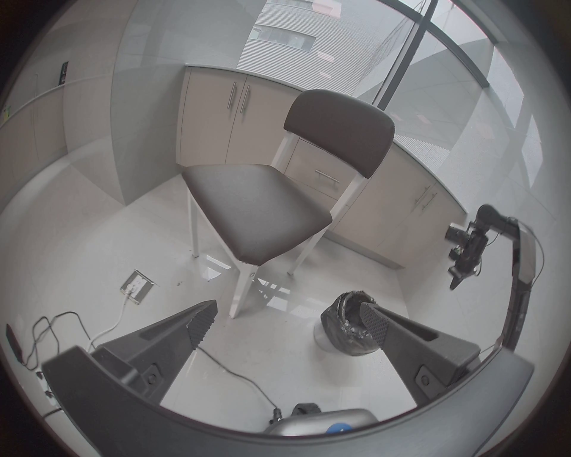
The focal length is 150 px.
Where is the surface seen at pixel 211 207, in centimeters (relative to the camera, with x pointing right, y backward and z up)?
(-16.3, -31.5, 4.6)

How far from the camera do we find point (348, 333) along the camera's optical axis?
1.364ft

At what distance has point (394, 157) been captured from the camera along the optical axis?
668 millimetres

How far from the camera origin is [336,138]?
438 mm

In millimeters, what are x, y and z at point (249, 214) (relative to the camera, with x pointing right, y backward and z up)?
(-80, -339, 32)

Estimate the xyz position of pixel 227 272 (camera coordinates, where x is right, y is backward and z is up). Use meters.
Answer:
(-0.278, -0.686, -0.208)

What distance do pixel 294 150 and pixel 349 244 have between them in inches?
31.48

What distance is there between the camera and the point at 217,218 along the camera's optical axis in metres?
0.303

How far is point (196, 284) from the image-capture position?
0.585 m

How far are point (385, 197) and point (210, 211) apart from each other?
0.927 meters

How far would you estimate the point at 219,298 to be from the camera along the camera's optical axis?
59.0 centimetres

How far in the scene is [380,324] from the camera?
0.215 ft

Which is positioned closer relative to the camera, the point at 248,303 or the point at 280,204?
the point at 280,204

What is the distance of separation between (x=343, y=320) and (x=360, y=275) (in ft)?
2.171

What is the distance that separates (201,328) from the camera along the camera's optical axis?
7.3 cm

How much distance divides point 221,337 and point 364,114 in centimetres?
89.9

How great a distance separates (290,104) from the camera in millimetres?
634

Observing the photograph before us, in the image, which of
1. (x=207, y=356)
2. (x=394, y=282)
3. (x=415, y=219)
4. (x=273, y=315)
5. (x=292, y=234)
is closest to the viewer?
(x=292, y=234)

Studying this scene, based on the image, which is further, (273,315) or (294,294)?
(294,294)

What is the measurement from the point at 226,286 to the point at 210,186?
468 mm

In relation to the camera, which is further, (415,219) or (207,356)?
(415,219)

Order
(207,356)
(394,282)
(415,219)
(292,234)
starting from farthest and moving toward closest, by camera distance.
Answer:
(394,282)
(415,219)
(207,356)
(292,234)

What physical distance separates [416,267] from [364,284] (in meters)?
0.526
